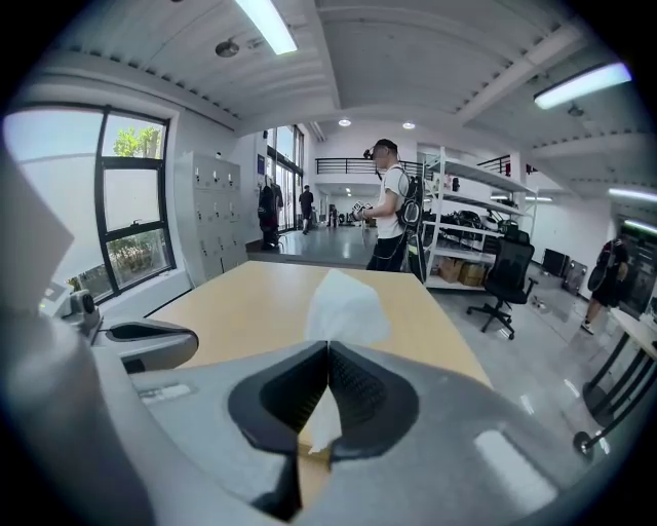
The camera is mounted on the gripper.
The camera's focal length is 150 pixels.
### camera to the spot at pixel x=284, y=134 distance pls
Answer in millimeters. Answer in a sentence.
The spot at pixel x=284, y=134 has a depth from the camera of 3794 millimeters.

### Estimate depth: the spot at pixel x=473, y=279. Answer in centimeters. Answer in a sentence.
The z-distance from the camera to the spot at pixel x=473, y=279 is 173.0 centimeters.

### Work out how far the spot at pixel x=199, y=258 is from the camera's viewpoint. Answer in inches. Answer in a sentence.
In camera coordinates, the spot at pixel x=199, y=258 has a depth of 59.3 inches.

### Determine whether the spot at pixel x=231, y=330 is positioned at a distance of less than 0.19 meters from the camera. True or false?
false

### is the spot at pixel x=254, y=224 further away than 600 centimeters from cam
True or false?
false

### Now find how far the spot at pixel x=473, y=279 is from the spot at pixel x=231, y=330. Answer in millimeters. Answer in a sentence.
The real-world distance between the spot at pixel x=231, y=330 and the spot at pixel x=473, y=279 is approximately 2678 millimeters.

